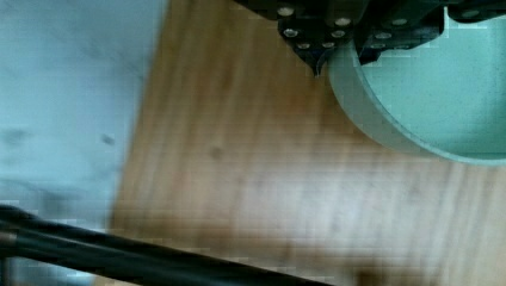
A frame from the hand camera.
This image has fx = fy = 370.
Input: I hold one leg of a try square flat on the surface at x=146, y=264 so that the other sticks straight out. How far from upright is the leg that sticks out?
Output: Roughly 8°
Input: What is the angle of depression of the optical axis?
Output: Roughly 85°
